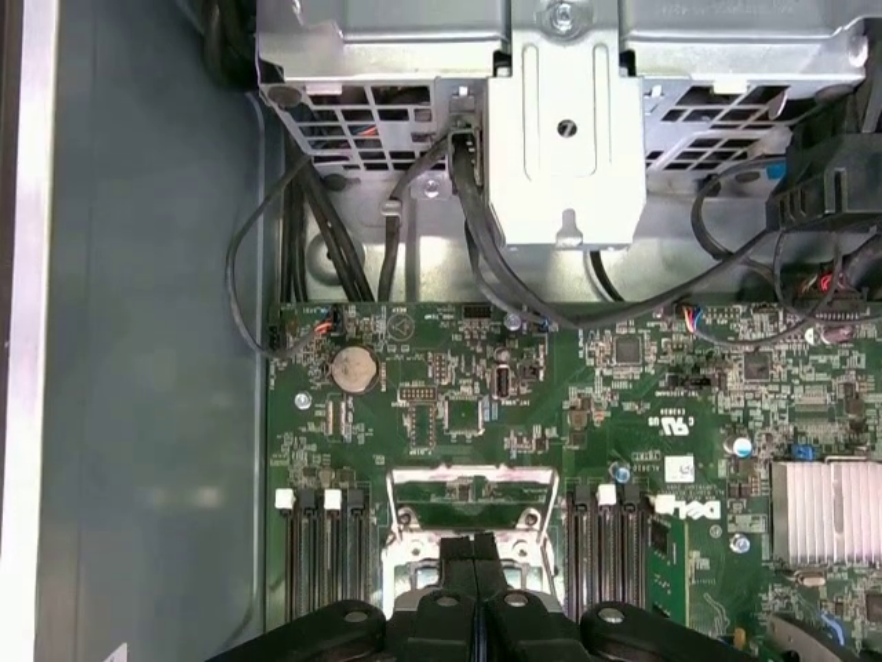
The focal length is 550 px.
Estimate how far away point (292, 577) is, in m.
0.240
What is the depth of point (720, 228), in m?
0.262
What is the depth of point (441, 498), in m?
0.243
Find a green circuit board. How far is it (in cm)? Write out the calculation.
Location: (636, 403)
Endpoints: (267, 465), (769, 484)
Apparent size = √((769 - 267)² + (484 - 465)²) = 502 px
Actual size ≈ 22.4 cm
Depth = focal length × actual size / apparent size = 550 × 22.4 / 502 = 24.5 cm
